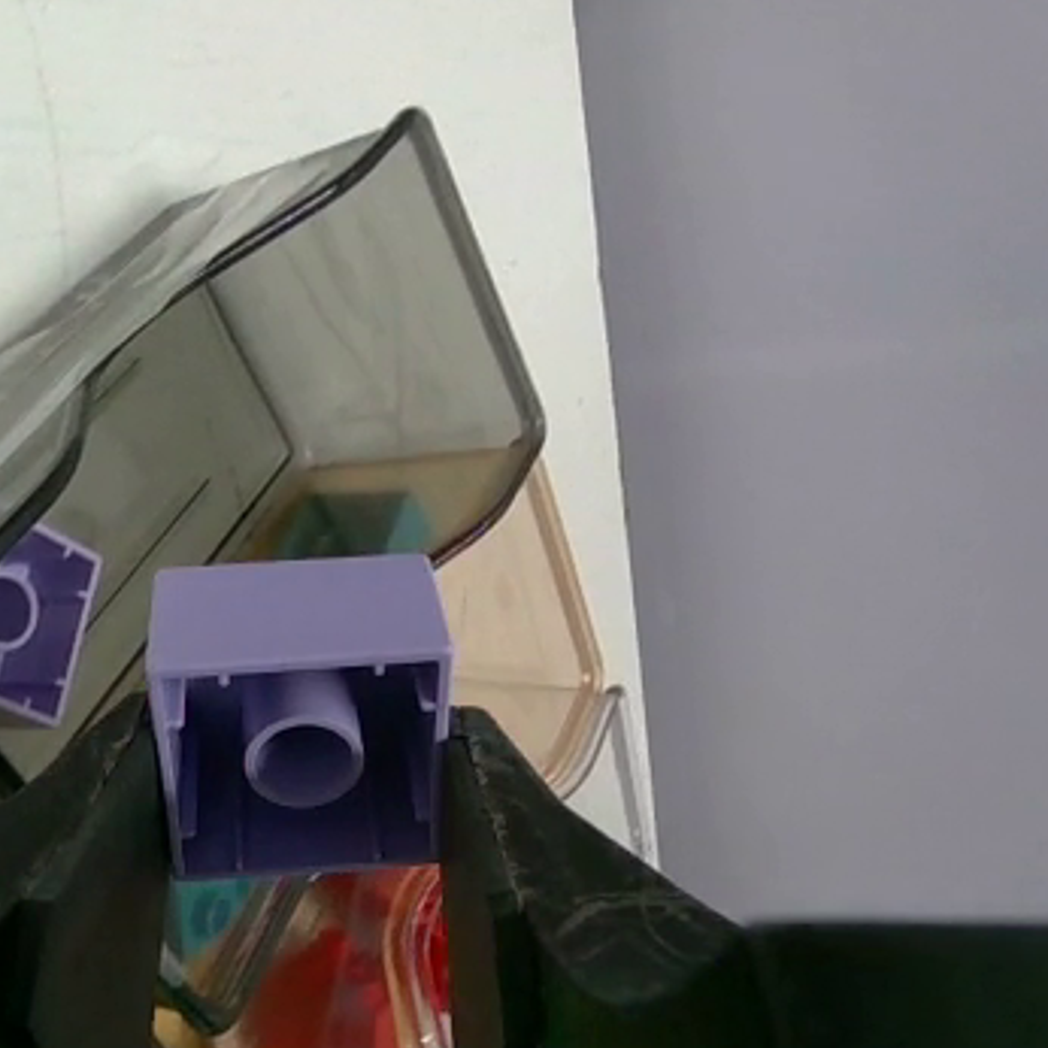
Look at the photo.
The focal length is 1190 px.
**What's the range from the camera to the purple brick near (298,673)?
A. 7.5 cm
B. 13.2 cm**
B.

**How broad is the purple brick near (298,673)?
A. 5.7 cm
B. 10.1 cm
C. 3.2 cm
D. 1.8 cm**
C.

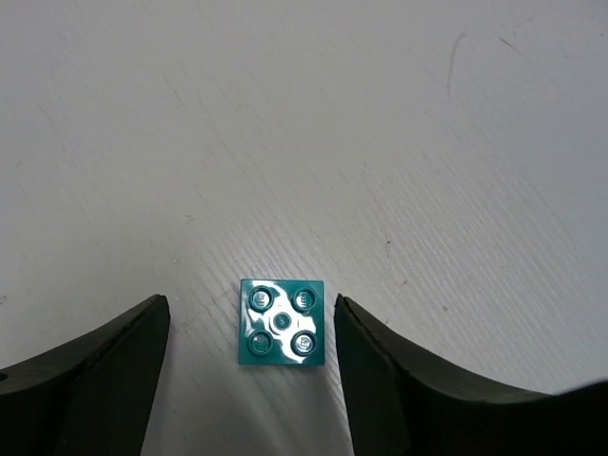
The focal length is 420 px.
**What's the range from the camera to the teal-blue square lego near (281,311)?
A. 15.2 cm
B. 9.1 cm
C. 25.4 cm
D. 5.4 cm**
A.

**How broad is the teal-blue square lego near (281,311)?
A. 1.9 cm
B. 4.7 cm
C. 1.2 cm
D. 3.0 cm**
D.

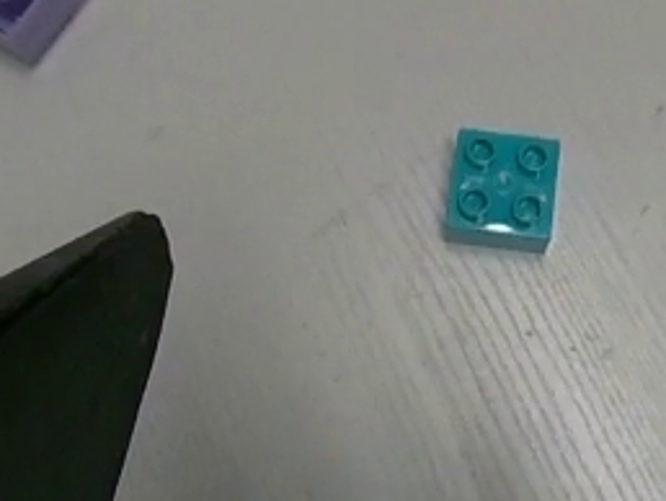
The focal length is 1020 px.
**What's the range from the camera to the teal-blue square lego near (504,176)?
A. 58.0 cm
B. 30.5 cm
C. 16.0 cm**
B.

